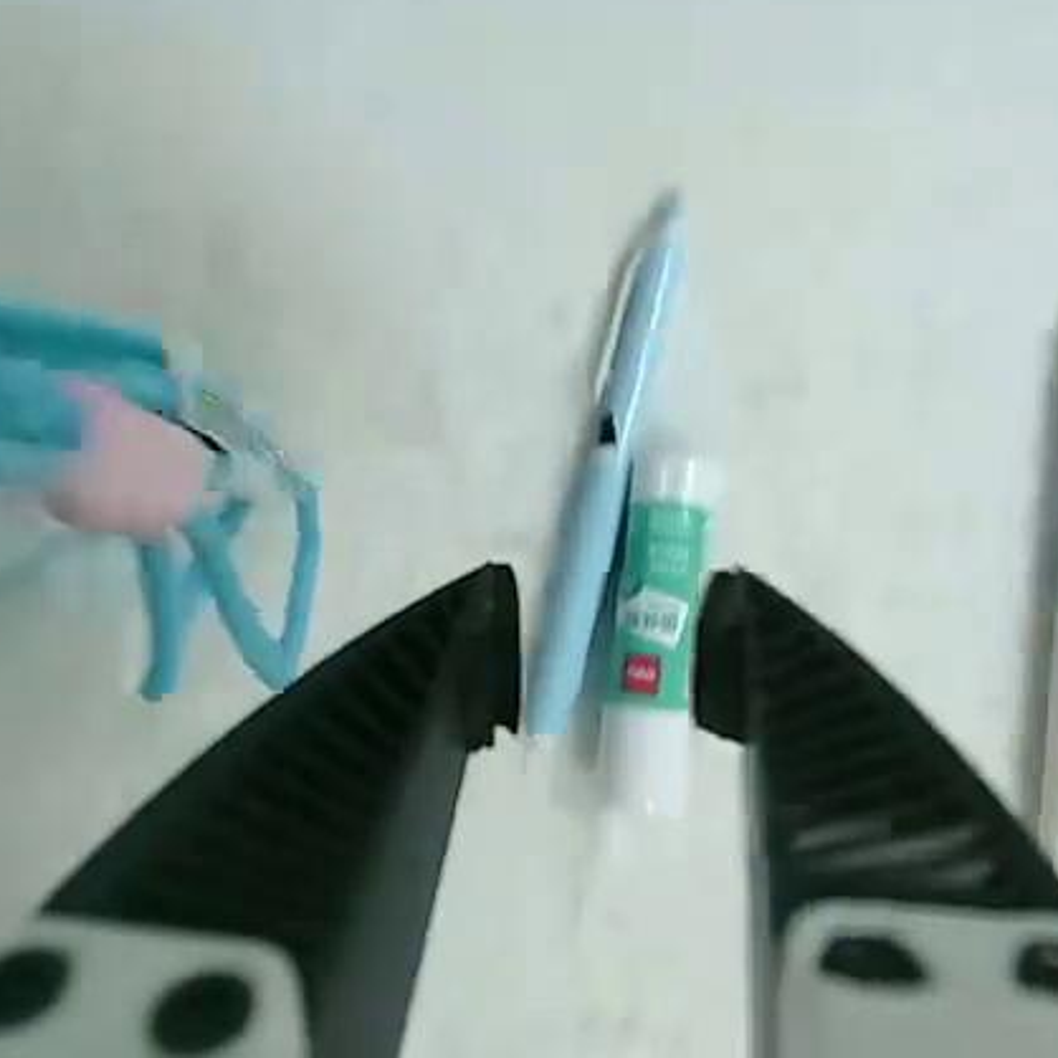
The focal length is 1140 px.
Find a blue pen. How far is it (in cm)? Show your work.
Pixel: (585, 553)
Edge pixels: (540, 735), (675, 197)
Apparent size = sqrt((675 - 540)**2 + (735 - 197)**2) = 555 px
Real size ~ 14.3 cm
Depth = focal length * real size / apparent size = 1140 * 14.3 / 555 = 29.4 cm
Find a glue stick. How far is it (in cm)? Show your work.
Pixel: (644, 722)
Edge pixels: (638, 814), (674, 451)
Apparent size = sqrt((674 - 638)**2 + (814 - 451)**2) = 365 px
Real size ~ 8.8 cm
Depth = focal length * real size / apparent size = 1140 * 8.8 / 365 = 27.5 cm
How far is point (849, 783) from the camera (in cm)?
9.9
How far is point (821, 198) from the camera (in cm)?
30.6
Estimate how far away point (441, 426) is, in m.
0.293
